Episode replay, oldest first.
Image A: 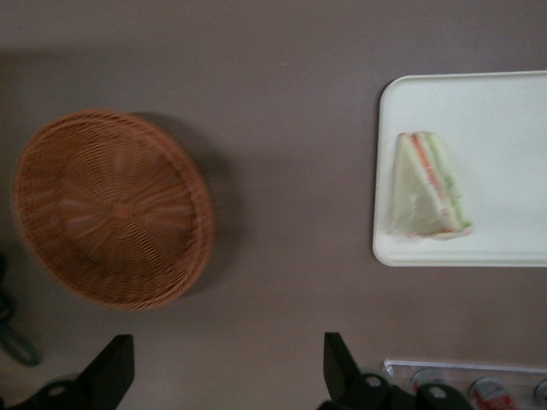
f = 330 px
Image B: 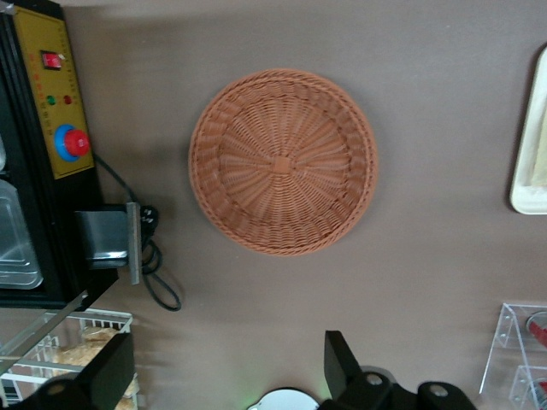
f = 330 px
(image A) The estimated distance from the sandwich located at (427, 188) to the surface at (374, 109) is 127 millimetres.
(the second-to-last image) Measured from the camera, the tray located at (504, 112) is 431 millimetres away.
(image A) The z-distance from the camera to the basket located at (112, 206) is 495 millimetres.
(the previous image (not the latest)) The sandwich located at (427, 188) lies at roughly 439 millimetres from the camera.
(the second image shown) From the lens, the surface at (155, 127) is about 566 millimetres away.
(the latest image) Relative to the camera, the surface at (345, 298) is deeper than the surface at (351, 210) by 108 millimetres.
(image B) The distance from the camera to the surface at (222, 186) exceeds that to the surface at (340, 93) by 101 millimetres.
